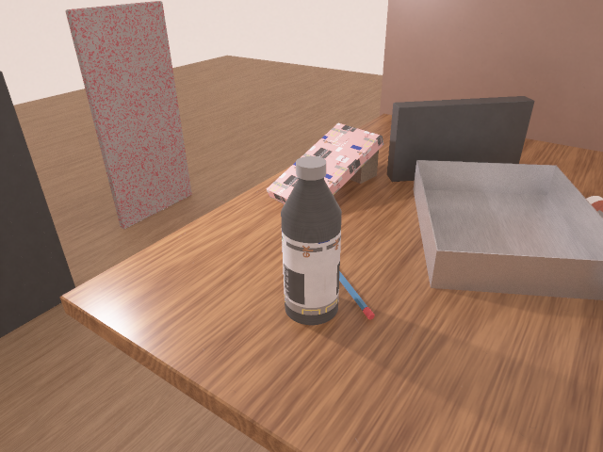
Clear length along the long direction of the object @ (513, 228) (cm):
27.6 cm
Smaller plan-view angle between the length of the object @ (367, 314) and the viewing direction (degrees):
21 deg
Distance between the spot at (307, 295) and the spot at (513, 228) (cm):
37.3 cm
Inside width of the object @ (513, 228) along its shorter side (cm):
22.2 cm
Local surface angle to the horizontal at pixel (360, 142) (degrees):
22 deg
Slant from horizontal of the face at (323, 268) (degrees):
90 deg
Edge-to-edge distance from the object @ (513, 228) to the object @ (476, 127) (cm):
3.5 cm
